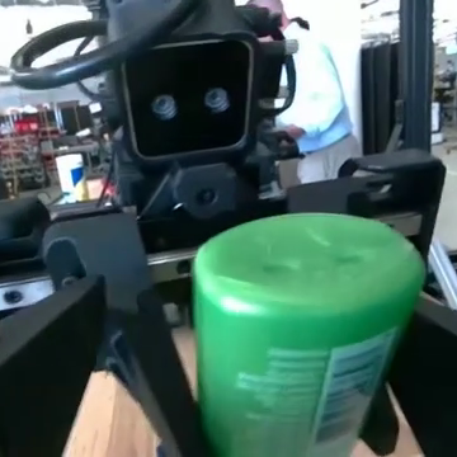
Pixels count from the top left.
Left/right offset of the small green bottle with respect to the end effector? [m] A rough figure will do. -> Right by 0.01 metres
If I want the jaws centered on the small green bottle vertically in the wrist view, how far up or down do I go? [m] A rough figure will do. -> Up by 0.02 metres
